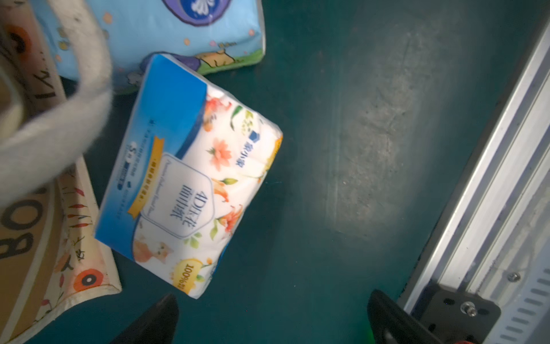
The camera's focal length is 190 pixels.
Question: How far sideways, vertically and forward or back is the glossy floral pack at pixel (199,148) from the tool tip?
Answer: left: 41 millimeters; up: 54 millimeters; forward: 41 millimeters

